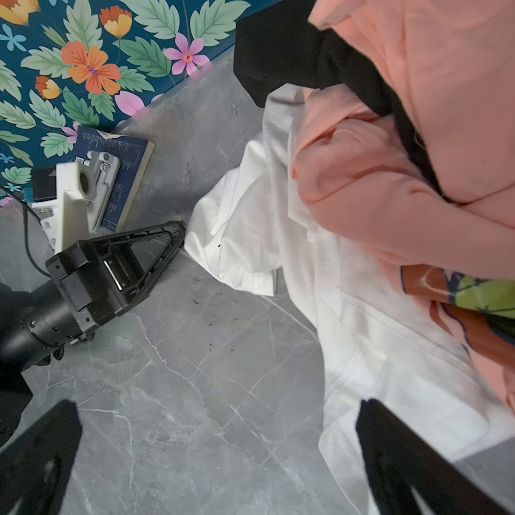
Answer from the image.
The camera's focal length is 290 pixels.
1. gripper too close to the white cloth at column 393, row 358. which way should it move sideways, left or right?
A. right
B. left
B
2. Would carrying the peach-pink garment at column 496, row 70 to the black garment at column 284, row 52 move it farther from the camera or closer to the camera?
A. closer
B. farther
B
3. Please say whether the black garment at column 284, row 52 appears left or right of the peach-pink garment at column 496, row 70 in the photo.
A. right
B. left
B
